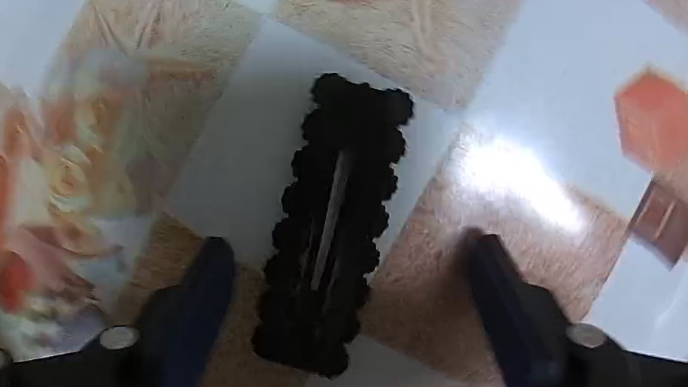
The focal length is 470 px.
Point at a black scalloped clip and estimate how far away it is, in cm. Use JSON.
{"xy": [326, 252], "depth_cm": 12.8}
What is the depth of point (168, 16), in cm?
14.0
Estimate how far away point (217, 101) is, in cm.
13.6
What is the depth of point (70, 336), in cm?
13.2
